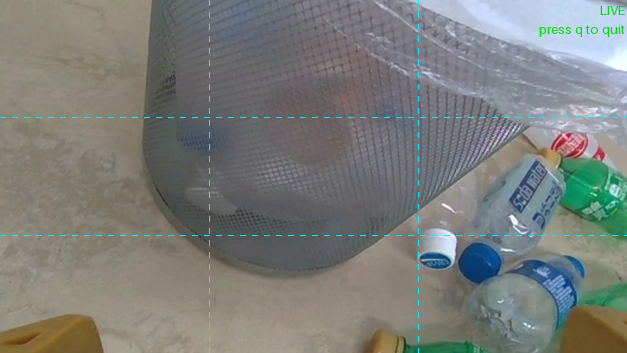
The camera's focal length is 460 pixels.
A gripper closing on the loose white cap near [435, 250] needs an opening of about 0.031 m.
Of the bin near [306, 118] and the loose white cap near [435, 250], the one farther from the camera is the loose white cap.
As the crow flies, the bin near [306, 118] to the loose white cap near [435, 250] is 0.210 m.
